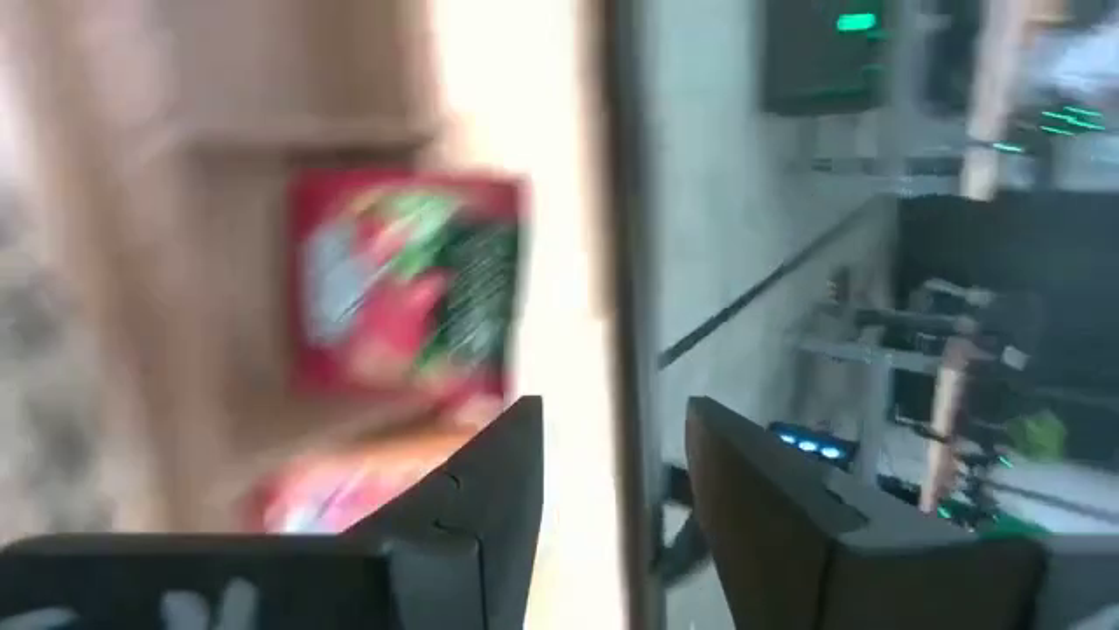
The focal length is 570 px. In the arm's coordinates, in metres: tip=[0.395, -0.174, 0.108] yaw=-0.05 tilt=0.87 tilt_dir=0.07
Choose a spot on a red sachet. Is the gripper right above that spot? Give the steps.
Red sachet: pixel (404, 289)
Spot straight below the gripper: (445, 356)
Error right in the image ≈ -0.005 m
Error up in the image ≈ 0.017 m
Image right, in the arm's axes = (cos(yaw), sin(yaw)) = (cos(-0.05), sin(-0.05)) = (0.999, -0.050)
Image up, in the arm's axes = (-sin(yaw), cos(yaw)) = (0.050, 0.999)
Move = error right × image right + error up × image up = -0.005 × (0.999, -0.050) + 0.017 × (0.050, 0.999) = (-0.004, 0.017) m
New position = tip + move = (0.395, -0.174) + (-0.004, 0.017) = (0.391, -0.157) m
Distance to move = √((-0.004)² + 0.017²) = 0.017 m
Lined up (within 0.02 m)? 0.017 < 0.02, so yes
